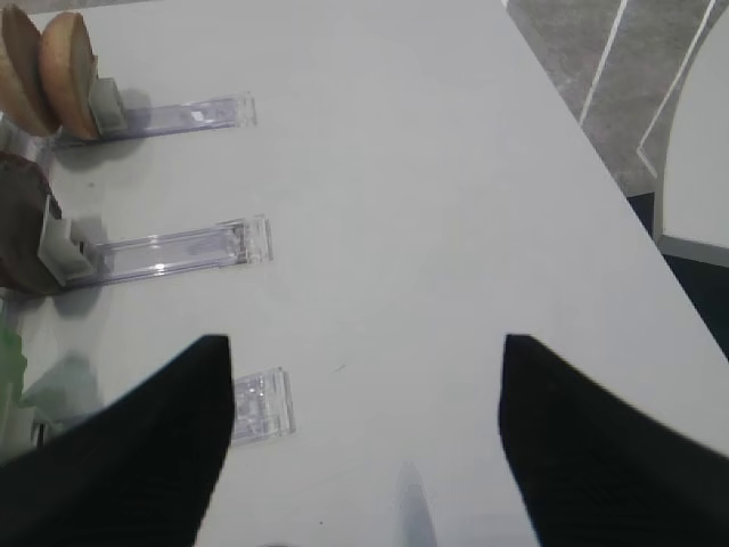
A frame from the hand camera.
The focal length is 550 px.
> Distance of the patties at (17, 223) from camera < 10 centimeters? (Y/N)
N
